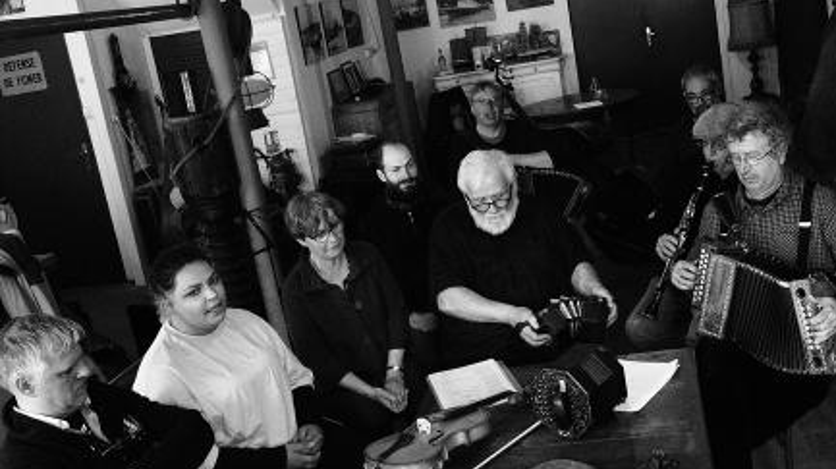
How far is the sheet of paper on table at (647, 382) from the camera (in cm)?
302.3
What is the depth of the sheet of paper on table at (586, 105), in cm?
879.7
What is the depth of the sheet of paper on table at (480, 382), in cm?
313.5
